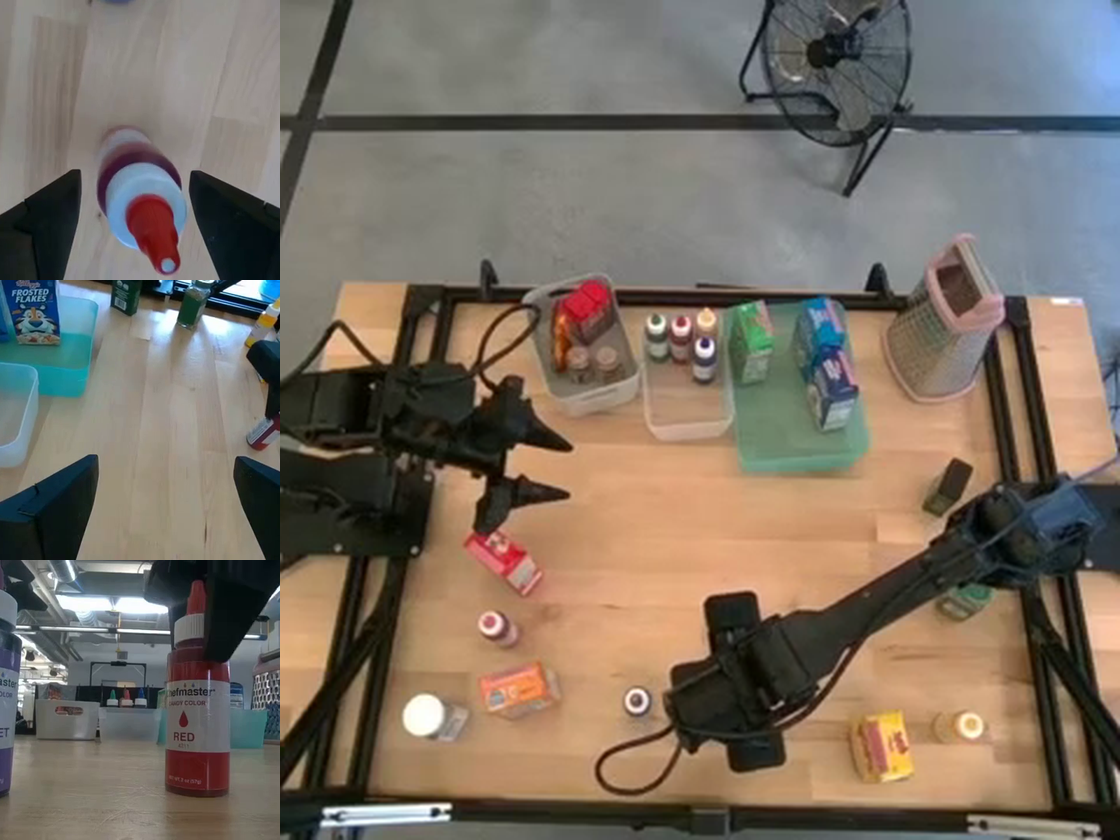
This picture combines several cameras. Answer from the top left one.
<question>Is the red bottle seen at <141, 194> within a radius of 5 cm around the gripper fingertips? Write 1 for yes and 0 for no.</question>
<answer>1</answer>
